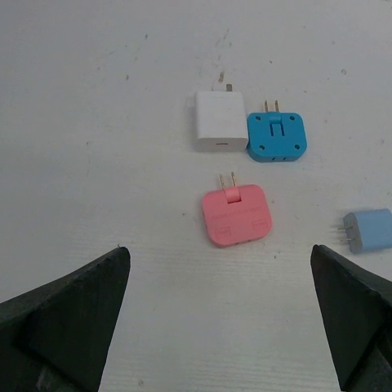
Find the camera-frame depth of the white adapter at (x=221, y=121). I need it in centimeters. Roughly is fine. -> 32 centimeters.
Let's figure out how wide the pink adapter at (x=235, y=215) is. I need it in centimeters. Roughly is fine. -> My estimate is 7 centimeters.
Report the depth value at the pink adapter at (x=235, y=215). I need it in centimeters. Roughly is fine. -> It's about 31 centimeters away.
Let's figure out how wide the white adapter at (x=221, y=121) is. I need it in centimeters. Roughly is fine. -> Best guess: 5 centimeters.
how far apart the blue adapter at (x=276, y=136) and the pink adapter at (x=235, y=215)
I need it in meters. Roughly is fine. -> They're about 0.10 meters apart.
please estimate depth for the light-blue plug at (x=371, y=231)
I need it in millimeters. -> Roughly 321 millimeters from the viewpoint.
